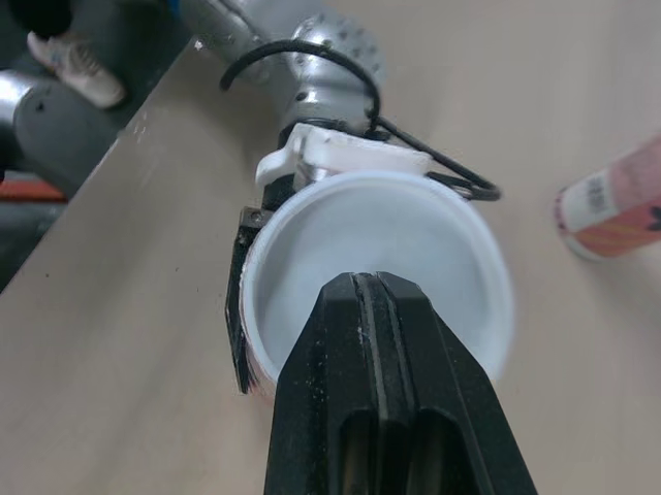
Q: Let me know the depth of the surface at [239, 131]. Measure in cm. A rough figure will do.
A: 26 cm
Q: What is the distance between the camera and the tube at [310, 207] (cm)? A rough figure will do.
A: 10 cm
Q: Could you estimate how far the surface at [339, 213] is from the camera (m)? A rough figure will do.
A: 0.10 m
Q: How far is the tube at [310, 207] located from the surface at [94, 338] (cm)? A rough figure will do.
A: 16 cm
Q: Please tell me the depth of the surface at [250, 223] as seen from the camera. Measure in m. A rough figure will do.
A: 0.18 m
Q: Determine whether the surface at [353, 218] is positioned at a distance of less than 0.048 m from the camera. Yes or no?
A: no
